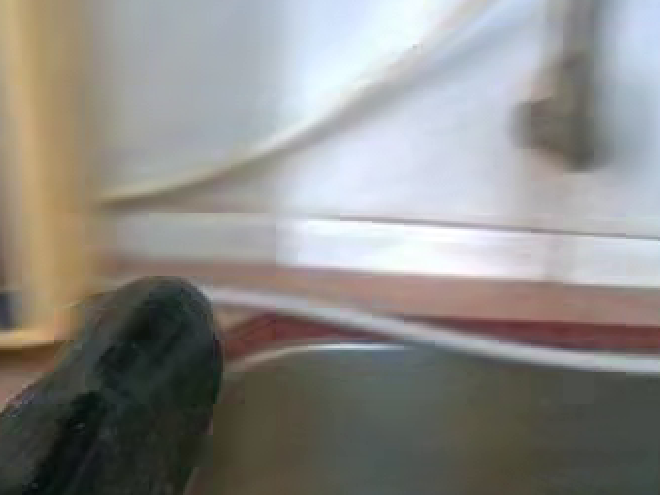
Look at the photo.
the surface at 593,372 camera distance (centimetres): 46
range to the surface at 124,221 (centimetres): 52
the surface at 191,269 distance to camera (centimetres): 52
the surface at 460,36 depth value (centimetres): 49
the surface at 553,356 distance from lens (centimetres): 46
the surface at 98,388 z distance from camera (centimetres): 8
the surface at 553,356 to the surface at 460,36 dist (centimetres): 20
